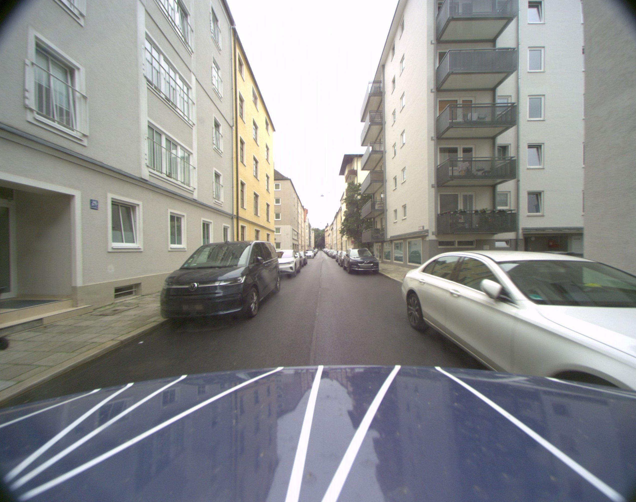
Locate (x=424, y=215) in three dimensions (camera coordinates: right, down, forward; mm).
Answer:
(6441, -2126, 13757)

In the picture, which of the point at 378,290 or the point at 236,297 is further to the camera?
the point at 378,290

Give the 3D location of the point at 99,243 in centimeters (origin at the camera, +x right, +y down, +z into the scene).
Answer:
(-573, -20, 605)

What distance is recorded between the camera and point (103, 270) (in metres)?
6.15

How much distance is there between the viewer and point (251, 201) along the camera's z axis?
1881 centimetres

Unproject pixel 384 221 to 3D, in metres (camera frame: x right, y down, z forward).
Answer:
(6.69, -2.94, 22.76)

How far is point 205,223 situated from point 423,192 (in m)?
12.4

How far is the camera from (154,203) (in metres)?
8.01

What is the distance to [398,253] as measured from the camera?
18498 millimetres

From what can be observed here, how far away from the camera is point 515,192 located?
1299 centimetres

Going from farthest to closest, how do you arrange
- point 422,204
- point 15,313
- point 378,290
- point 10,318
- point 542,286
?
point 422,204 → point 378,290 → point 15,313 → point 10,318 → point 542,286

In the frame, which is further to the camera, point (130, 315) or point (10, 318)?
point (130, 315)

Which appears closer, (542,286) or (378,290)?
(542,286)

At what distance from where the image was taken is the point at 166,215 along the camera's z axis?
8593mm

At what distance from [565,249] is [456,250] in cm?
648

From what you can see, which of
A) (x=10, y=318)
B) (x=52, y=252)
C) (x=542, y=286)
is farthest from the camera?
(x=52, y=252)

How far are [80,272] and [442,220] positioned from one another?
14.4 meters

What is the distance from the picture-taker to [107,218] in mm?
6227

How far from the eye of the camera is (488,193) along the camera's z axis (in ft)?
42.7

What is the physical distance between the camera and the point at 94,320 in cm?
548

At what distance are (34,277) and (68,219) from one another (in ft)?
5.29

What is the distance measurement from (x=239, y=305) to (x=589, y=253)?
7.87 metres

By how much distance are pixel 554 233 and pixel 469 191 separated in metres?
5.10
